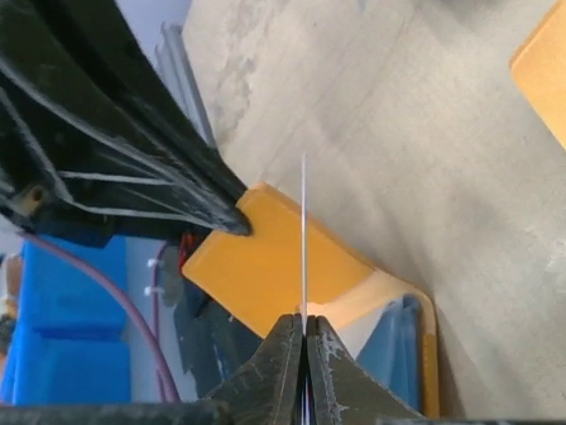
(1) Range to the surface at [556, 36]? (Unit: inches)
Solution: Approximately 6 in.
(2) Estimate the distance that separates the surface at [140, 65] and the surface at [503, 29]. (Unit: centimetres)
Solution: Approximately 14 cm.
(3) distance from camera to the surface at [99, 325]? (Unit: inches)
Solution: Approximately 24 in.
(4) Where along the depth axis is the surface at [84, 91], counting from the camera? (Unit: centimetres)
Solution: Approximately 20 cm.
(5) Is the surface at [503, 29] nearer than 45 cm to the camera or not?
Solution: Yes.
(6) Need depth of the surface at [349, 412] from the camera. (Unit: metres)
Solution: Approximately 0.08 m.
